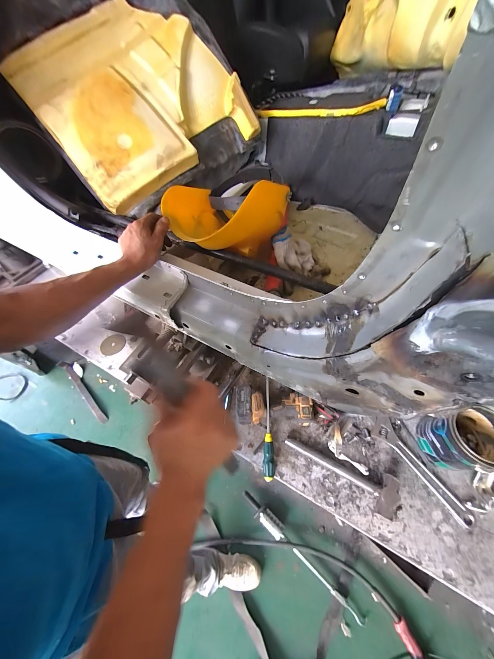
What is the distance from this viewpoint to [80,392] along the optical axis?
148.6 cm

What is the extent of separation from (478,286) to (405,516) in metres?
0.759

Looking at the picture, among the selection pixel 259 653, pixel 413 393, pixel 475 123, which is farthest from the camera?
pixel 259 653

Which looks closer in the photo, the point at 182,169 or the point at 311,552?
the point at 182,169

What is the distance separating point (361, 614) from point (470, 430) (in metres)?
0.841

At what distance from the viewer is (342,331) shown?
1.034 ft

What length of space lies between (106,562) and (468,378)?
2.117 feet

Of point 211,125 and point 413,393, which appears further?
point 211,125

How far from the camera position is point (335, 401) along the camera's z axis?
40.8 cm

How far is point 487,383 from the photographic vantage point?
186mm

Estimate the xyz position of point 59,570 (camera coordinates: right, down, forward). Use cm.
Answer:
(-20.7, 26.7, 23.9)

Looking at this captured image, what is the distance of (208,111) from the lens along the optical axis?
2.326ft

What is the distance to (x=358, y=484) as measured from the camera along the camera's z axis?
2.047 ft

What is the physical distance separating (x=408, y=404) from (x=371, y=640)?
1.209 metres

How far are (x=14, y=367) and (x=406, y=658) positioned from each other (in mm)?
2603

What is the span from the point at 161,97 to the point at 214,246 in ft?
1.689

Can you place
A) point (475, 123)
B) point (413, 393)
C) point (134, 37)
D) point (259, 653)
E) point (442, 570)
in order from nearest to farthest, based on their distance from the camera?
point (475, 123) → point (413, 393) → point (442, 570) → point (134, 37) → point (259, 653)

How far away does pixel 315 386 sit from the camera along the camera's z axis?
0.394 metres

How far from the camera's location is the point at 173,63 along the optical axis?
0.687 metres

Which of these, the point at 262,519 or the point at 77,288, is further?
the point at 262,519

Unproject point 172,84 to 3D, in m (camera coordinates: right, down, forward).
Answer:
(-0.212, -0.691, 0.681)

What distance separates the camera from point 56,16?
0.737m

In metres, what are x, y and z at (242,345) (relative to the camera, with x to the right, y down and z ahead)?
(-0.008, 0.031, 0.429)
